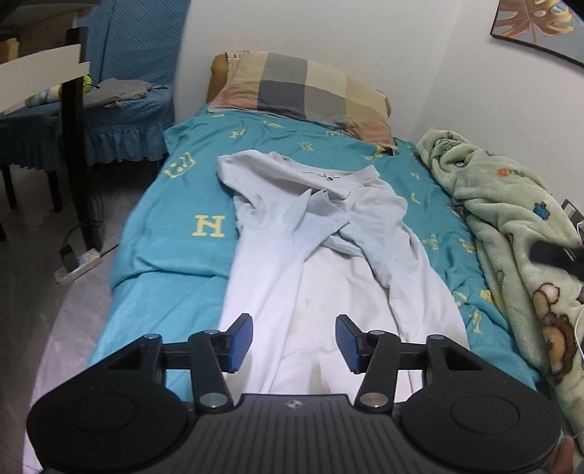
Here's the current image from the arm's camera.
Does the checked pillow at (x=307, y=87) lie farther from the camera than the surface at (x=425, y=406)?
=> yep
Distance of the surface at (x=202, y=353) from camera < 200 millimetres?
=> yep
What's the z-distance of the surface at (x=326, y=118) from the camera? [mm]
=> The camera is 951 millimetres from the surface at (x=326, y=118).
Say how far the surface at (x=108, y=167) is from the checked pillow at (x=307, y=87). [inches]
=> My estimate is 40.4 inches.
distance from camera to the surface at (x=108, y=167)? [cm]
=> Maybe 114.0 centimetres.
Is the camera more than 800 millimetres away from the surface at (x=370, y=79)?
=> yep
